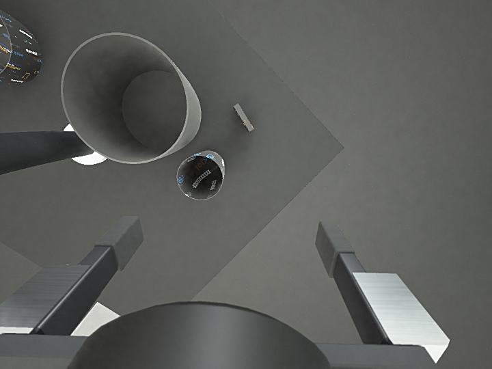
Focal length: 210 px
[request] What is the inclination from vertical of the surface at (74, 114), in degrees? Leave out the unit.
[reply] 0
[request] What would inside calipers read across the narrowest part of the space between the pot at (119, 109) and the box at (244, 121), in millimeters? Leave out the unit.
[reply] 66
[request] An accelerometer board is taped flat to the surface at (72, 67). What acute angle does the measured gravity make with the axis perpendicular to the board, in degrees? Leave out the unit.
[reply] 90
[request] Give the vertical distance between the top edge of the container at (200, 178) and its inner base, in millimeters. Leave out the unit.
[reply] 125
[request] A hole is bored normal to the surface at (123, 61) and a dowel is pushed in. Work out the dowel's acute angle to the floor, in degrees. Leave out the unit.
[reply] 2
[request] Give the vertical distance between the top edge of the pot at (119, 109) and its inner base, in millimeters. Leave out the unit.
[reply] 149
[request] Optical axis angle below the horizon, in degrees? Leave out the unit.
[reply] 76
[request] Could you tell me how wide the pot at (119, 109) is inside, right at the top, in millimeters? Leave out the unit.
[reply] 169
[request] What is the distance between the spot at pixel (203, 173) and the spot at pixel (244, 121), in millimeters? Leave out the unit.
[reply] 152
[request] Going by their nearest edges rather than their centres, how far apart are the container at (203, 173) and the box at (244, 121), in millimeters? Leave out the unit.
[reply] 80
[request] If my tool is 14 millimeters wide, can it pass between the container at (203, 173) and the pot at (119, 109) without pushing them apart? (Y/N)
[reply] Y
